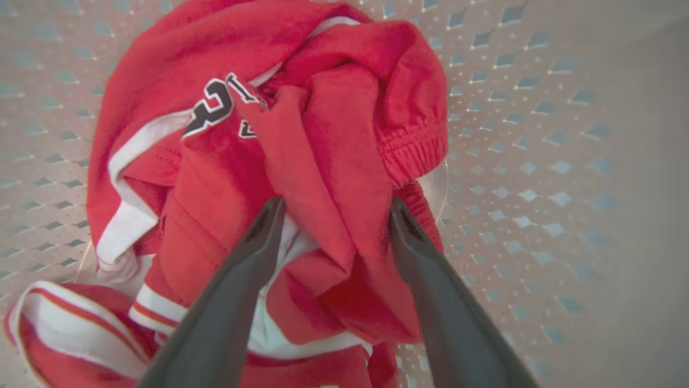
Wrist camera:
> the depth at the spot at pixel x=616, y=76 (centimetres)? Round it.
I'd say 7cm.
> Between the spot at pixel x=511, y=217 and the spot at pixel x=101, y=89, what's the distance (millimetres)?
They're about 205mm apart.
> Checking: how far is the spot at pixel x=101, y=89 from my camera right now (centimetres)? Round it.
The depth is 12cm.
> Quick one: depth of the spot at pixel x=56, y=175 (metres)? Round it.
0.13m from the camera.
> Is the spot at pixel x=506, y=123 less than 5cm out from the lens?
no
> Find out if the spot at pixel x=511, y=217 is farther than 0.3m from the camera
no
